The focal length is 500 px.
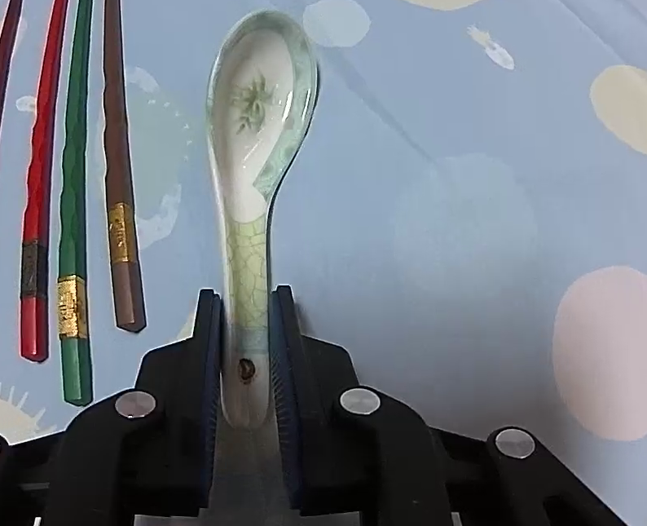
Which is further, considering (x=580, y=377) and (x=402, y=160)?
(x=402, y=160)

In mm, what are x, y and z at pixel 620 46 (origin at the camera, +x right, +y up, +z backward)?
(112, 72, -149)

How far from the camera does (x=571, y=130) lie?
142 millimetres

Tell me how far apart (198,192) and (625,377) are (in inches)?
5.44

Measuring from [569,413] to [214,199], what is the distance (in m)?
0.120

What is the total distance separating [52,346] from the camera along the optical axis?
0.141 meters

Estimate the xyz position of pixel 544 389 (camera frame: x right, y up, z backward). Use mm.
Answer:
(59, -35, -123)

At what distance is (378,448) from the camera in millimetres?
73

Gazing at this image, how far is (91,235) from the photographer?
151 mm

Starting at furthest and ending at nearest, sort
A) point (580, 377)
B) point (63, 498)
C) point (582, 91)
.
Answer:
1. point (582, 91)
2. point (580, 377)
3. point (63, 498)

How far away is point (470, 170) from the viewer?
0.142m

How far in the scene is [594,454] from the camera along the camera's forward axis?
116 millimetres

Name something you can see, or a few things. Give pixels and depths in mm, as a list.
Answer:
- pale blue cloth (525, 140): 143 mm

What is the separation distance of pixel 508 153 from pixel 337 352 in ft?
0.272

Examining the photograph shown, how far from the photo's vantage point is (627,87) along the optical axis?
0.472 ft

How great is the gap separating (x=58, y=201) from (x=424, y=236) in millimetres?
121

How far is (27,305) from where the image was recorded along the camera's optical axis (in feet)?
0.467

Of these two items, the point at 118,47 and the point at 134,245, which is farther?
the point at 118,47
